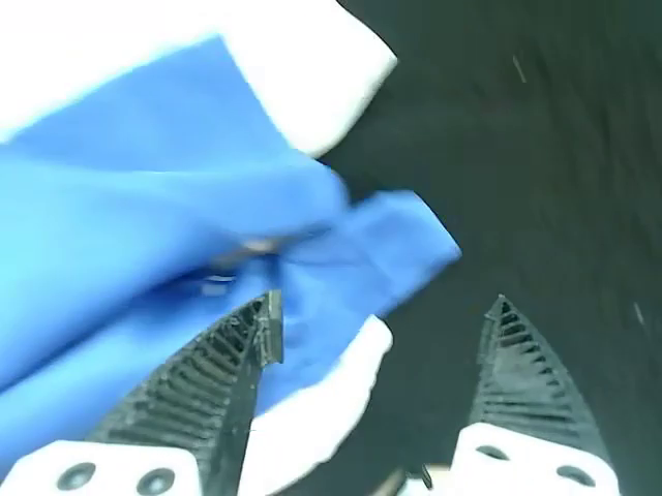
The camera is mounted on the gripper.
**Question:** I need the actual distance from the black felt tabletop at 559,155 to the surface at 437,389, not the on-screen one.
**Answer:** around 139 millimeters

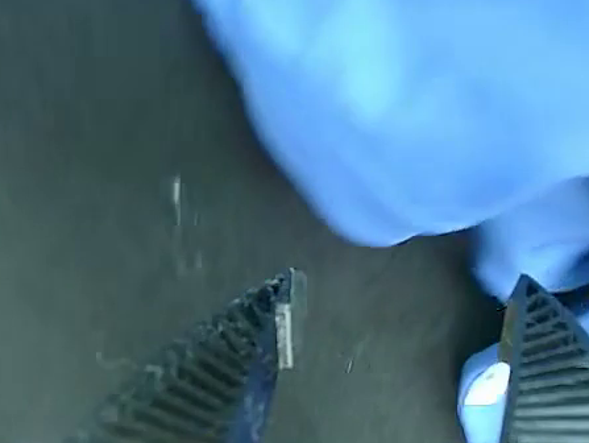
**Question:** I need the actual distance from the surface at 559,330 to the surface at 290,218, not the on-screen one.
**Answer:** around 115 millimeters

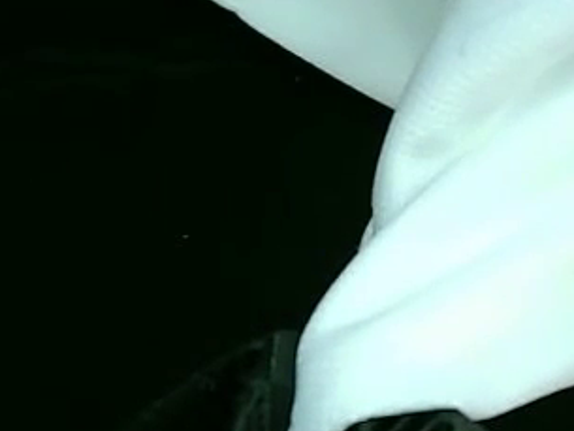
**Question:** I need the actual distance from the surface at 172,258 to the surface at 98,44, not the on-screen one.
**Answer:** around 53 millimeters

